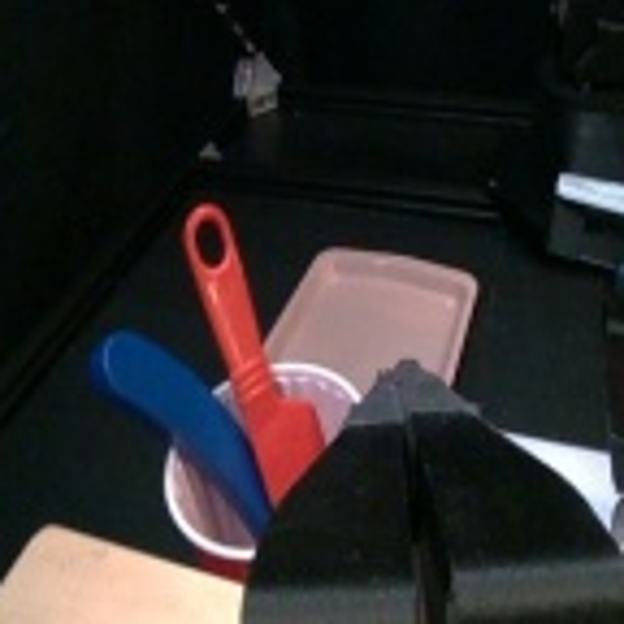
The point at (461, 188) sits 67cm from the camera.
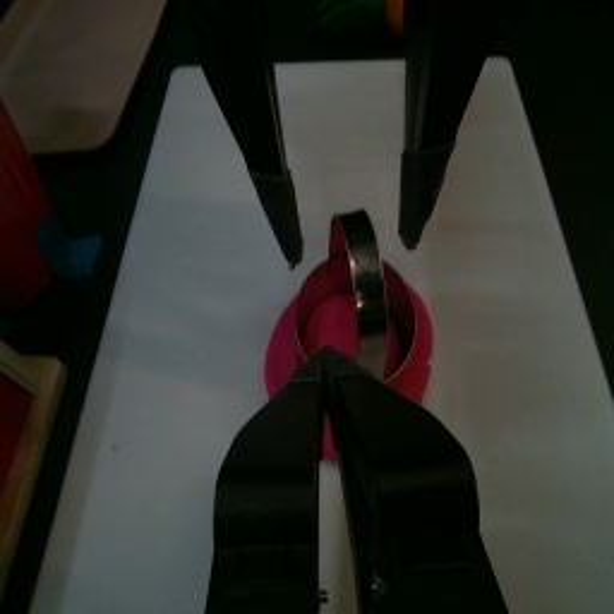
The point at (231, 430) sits 20cm from the camera.
